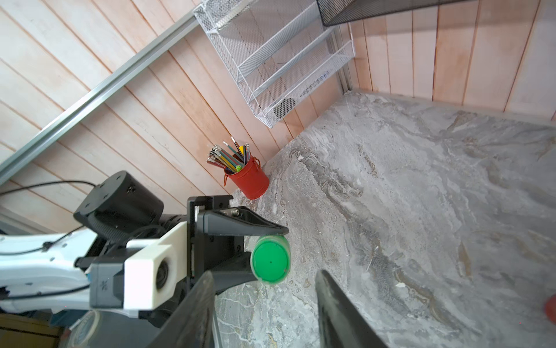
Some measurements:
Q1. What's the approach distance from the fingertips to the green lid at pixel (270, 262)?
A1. 4.9 cm along the approach axis.

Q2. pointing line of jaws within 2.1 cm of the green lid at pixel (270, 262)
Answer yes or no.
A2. No.

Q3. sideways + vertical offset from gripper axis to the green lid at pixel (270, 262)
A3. Shift 0.2 cm right and 4.5 cm down.

